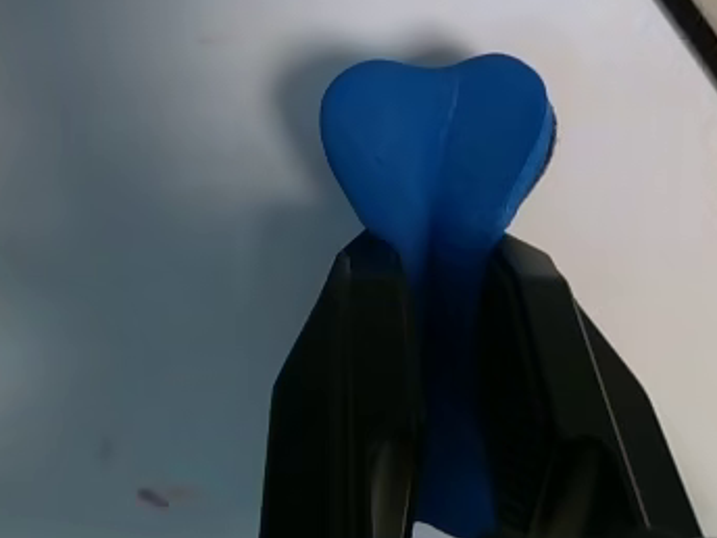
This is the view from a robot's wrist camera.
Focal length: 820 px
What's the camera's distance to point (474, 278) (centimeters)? The depth is 12.6 centimeters.
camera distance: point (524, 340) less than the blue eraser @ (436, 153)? Yep.
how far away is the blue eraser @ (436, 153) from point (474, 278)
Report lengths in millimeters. 21 millimeters or so.
